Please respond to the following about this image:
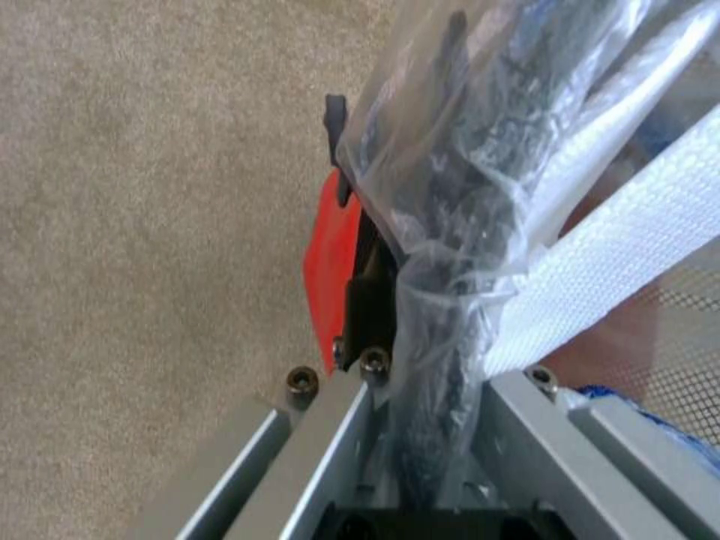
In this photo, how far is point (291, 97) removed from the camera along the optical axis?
43.9cm

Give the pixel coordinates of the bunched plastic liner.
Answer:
[451,248]

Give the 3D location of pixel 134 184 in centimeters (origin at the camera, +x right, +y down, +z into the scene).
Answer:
(-23.3, -6.6, 37.9)

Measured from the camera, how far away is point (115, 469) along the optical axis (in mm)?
348

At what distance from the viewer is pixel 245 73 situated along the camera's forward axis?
426 mm

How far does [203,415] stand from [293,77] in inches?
12.01

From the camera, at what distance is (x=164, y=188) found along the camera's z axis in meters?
0.39

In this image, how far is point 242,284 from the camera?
39.8 centimetres

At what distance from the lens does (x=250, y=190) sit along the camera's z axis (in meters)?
0.41

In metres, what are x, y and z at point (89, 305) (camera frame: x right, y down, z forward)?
(-0.263, 0.026, 0.356)

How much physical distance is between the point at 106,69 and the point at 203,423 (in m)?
0.30

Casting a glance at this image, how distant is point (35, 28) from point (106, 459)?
33.8cm

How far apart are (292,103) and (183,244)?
0.17 meters

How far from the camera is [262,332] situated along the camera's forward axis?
1.307ft

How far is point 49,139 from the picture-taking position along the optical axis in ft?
1.20
